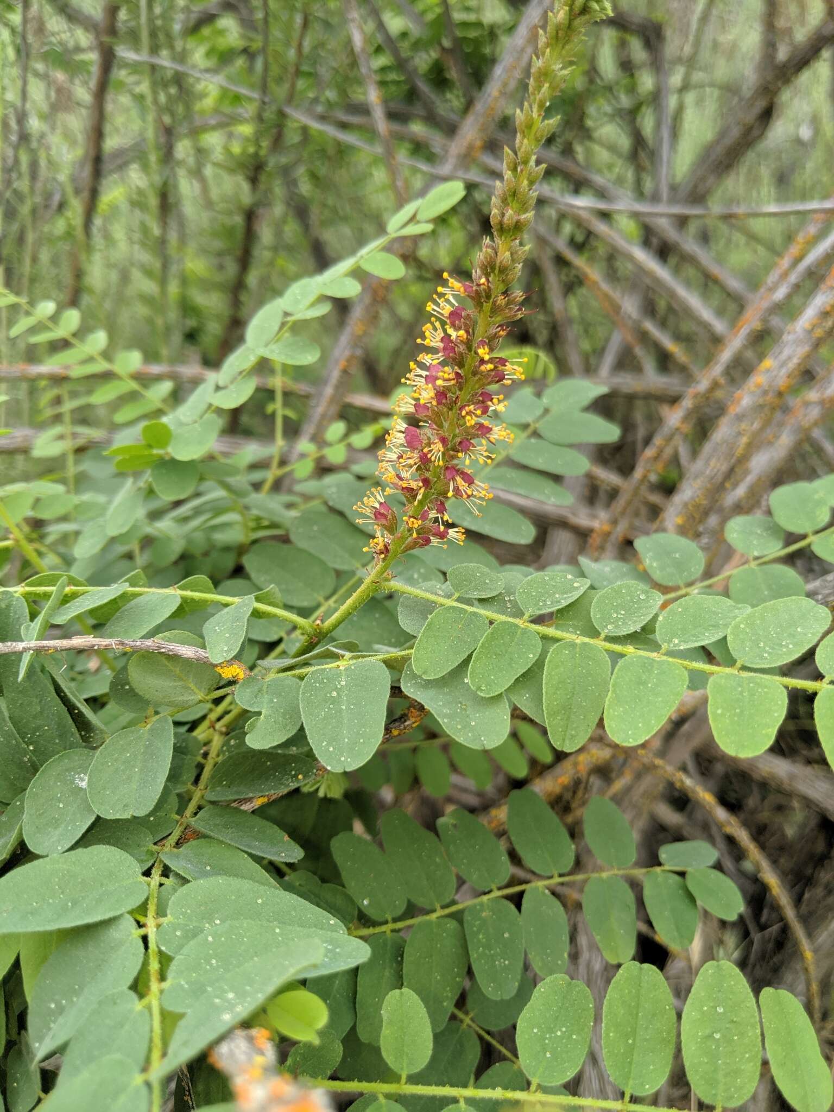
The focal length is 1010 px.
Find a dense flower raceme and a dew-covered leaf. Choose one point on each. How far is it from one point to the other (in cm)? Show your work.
Dense flower raceme: at (445, 418), depth ≈ 21.2 cm
Dew-covered leaf: at (638, 1029), depth ≈ 21.2 cm
Offset across the image ≈ 13.5 cm
Depth offset = 21.2 - 21.2 = 0.0 cm
Total distance = √(offset across the image² + depth offset²) = √(13.5² + 0.0²) = 13.5 cm
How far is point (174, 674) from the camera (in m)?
0.227
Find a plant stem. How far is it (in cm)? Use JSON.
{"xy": [152, 916], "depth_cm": 18.9}
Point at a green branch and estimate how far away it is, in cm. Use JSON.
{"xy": [518, 889], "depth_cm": 26.0}
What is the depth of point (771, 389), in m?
0.316
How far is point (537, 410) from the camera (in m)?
0.325
